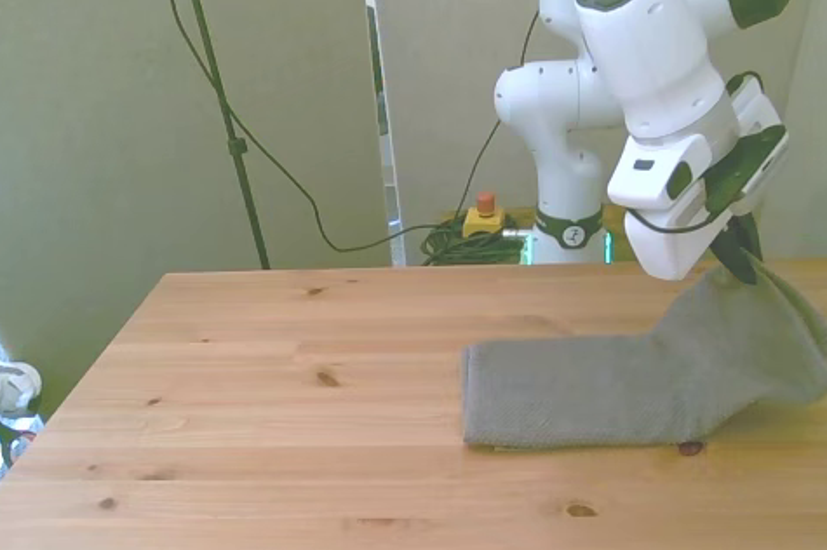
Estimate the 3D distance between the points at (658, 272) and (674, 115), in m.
0.140
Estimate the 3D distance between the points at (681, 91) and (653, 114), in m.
0.027
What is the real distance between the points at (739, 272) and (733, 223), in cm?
6.3
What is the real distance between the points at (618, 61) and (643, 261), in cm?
18.2
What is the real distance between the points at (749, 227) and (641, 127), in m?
0.177
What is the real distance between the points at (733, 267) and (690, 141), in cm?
18.1
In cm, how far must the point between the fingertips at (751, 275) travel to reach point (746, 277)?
1.5
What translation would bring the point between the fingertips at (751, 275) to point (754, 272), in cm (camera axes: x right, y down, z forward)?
-0.3, -0.3, -1.6
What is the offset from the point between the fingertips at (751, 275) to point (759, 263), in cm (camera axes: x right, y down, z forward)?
0.3, -1.2, -1.4
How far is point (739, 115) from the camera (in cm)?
62.6
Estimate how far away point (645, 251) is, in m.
0.621
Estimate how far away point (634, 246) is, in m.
0.628
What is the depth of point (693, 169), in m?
0.581
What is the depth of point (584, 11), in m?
0.538
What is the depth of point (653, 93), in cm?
55.1
